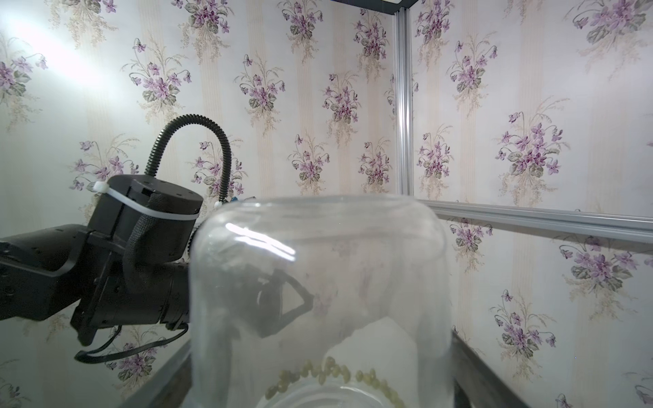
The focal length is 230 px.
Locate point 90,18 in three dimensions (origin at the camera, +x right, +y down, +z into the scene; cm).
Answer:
(-46.6, -33.5, 44.7)

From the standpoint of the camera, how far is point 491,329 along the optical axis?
22.29 inches

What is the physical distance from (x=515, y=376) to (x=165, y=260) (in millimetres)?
731

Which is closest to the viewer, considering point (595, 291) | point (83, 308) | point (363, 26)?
point (83, 308)

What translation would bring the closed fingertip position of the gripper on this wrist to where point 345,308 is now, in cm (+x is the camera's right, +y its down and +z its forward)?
(0.5, -1.4, -1.1)

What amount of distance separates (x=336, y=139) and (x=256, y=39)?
306mm

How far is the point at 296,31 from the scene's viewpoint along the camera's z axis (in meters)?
0.598

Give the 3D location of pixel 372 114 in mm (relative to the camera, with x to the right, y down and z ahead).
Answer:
(134, -252, 703)

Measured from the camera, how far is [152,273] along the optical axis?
207 mm

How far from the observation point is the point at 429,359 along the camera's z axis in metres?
0.070

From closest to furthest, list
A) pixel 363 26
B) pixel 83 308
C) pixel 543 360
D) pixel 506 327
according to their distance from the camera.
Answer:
1. pixel 83 308
2. pixel 543 360
3. pixel 506 327
4. pixel 363 26

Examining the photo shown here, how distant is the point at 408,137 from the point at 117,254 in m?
0.721

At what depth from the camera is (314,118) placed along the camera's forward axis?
63.7 centimetres

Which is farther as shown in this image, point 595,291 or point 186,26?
point 186,26

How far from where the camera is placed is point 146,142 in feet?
1.635

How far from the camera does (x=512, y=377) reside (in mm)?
526

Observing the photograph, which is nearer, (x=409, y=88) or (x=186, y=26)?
(x=186, y=26)

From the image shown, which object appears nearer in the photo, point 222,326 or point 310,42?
point 222,326

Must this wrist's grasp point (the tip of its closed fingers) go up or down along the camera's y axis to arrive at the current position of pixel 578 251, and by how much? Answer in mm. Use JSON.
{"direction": "down", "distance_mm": 33}

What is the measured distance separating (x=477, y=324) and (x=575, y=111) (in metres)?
0.493

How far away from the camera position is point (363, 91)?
68.5 centimetres

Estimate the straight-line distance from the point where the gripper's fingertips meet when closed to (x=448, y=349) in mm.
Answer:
44

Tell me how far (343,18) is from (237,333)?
0.778m

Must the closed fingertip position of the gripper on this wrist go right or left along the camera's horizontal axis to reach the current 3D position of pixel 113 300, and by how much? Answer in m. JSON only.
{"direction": "left", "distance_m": 0.182}

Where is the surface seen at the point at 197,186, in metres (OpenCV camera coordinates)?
(-0.312, -0.036, 0.544)

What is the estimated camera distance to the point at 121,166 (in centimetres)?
48.5

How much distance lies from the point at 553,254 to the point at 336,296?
580 mm
